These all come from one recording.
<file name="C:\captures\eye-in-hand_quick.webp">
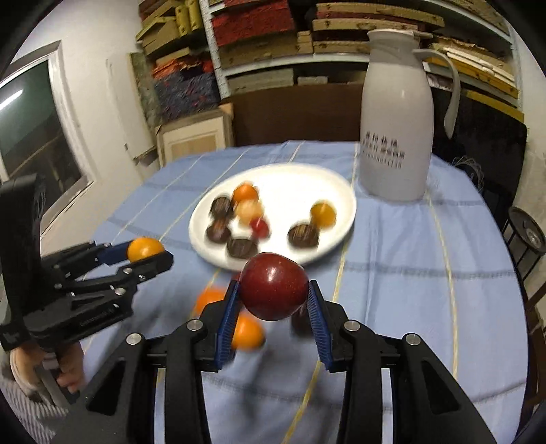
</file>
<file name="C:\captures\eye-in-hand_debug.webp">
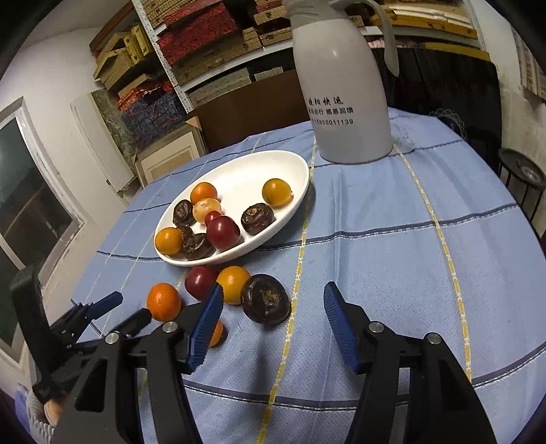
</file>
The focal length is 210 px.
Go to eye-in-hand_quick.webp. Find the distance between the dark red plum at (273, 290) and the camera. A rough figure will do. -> It's roughly 102 mm from the lens.
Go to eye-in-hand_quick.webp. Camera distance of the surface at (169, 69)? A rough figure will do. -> About 1026 mm from the camera.
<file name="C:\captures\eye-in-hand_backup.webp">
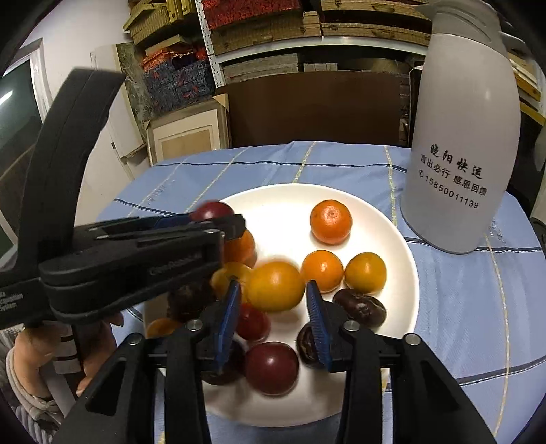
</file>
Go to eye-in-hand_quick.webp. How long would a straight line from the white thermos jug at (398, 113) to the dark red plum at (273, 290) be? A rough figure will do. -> That's roughly 305 mm.
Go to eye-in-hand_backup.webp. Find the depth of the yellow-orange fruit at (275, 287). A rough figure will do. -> 111 mm.
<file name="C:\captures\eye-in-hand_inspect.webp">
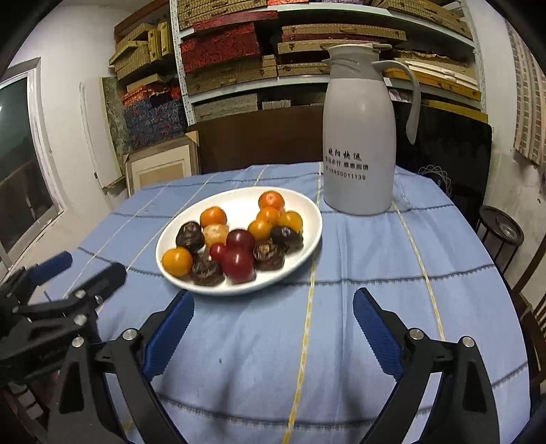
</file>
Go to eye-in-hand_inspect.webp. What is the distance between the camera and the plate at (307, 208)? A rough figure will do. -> It's roughly 336 mm from the lens.
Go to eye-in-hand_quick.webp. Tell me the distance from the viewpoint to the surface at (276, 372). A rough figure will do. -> Estimated at 172 mm.
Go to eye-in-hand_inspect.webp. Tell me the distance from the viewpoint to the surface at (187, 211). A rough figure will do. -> It's 374 mm away.
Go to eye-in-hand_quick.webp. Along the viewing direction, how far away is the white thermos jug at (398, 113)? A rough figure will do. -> 234 mm.
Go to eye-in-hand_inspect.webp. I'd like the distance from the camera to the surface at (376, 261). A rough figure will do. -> Somewhere near 261 mm.
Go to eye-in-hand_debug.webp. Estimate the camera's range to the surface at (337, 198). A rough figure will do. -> Somewhere near 262 mm.
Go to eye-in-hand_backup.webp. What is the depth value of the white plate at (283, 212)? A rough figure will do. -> Estimated at 260 mm.
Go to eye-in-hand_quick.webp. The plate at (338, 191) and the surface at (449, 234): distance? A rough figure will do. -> Just about 203 mm.
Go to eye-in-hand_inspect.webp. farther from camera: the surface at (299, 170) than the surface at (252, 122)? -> No.
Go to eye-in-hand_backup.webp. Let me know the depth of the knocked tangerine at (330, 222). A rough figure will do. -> About 202 mm from the camera.
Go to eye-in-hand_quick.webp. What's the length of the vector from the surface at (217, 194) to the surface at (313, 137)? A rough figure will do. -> Around 869 mm.
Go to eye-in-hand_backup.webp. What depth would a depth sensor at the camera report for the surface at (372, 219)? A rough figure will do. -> Maybe 205 mm.
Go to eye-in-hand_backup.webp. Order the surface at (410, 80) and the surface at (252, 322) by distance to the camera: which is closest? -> It's the surface at (252, 322).
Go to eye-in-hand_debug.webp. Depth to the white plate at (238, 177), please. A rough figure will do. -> Depth: 383 mm.
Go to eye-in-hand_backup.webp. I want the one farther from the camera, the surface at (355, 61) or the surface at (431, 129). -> The surface at (355, 61) sits farther back.
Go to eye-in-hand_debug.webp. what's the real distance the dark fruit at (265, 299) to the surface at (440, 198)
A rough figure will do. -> 231 mm or so.
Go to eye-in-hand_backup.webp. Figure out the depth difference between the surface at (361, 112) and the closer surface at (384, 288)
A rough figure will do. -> Around 603 mm, I think.
